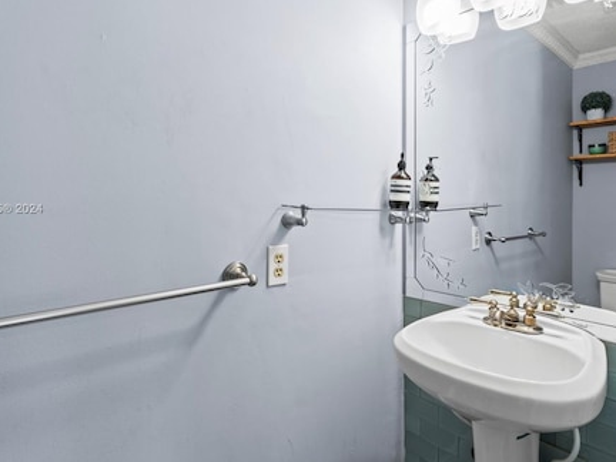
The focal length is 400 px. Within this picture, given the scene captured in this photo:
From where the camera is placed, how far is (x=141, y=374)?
3.14 feet

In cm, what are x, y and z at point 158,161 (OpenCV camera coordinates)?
(-35, -17, 95)

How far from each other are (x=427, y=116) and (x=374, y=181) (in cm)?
33

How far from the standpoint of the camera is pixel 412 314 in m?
1.54

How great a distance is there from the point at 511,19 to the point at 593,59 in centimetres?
28

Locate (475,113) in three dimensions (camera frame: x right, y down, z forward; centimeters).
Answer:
(58, -41, 136)

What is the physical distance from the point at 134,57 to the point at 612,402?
1472 mm

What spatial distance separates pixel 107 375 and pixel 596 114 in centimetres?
141

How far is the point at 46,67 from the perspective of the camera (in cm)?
80

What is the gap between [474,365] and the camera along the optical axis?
1213 mm

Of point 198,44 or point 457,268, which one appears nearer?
point 198,44

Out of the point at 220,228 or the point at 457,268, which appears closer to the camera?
the point at 220,228

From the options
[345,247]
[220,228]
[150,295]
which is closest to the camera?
[150,295]

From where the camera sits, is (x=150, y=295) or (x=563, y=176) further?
(x=563, y=176)

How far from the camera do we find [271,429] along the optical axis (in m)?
1.20

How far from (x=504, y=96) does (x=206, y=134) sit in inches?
37.9

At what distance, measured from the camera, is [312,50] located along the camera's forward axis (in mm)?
1225

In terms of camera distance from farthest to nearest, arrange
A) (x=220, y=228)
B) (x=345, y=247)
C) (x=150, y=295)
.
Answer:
(x=345, y=247) > (x=220, y=228) > (x=150, y=295)

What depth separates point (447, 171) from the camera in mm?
1434

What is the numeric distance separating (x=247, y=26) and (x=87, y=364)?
92 centimetres

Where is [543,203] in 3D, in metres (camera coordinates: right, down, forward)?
(0.72, -0.09, 1.21)

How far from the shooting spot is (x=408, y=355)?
1.04m

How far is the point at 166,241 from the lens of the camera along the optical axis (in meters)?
0.98
